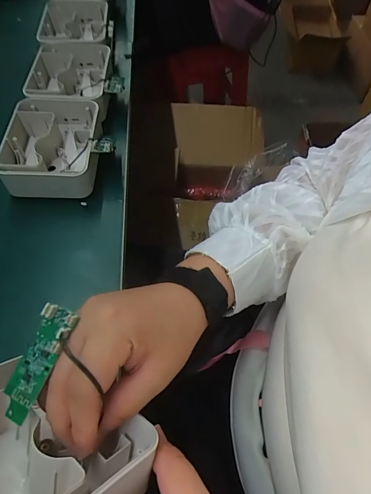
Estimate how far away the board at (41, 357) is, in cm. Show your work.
Edges: (65, 308), (7, 418)
True span ≈ 7.7 cm
Span in pixels = √((65 - 7)² + (418 - 308)²) = 124 px
Focal length ≈ 330 px
Depth = focal length · true span / span in pixels = 330 · 7.7 / 124 = 20.5 cm
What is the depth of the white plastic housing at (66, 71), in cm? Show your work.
Edges: (30, 69), (107, 72)
True span ≈ 10.6 cm
Span in pixels = √((107 - 30)² + (72 - 69)²) = 77 px
Depth = focal length · true span / span in pixels = 330 · 10.6 / 77 = 45.4 cm
